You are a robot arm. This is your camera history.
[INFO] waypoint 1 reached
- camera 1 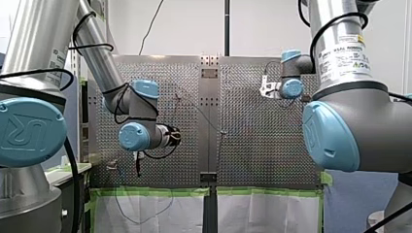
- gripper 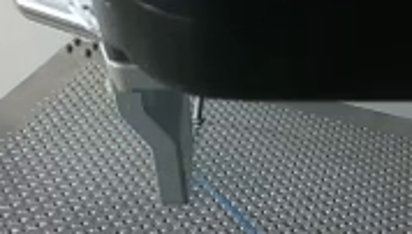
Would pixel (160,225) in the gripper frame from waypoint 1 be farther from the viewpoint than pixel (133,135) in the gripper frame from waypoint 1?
No

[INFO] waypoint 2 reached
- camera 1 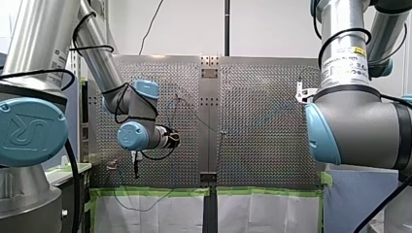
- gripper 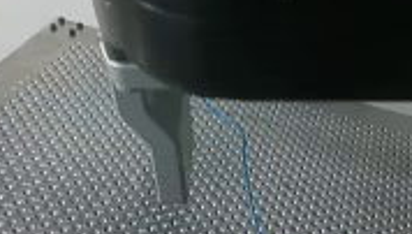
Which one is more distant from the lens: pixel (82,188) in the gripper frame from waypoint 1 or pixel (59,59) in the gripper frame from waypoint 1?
Pixel (59,59) in the gripper frame from waypoint 1

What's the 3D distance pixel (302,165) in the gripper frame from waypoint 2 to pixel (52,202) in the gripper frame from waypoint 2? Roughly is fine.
Around 0.32 m

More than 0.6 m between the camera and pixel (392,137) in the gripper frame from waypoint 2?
Yes

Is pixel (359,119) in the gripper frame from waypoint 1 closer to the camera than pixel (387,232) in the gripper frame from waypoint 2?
No

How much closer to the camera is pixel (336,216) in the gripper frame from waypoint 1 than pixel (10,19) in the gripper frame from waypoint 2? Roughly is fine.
0.93 m

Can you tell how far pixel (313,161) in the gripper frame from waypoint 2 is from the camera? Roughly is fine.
Around 0.92 m

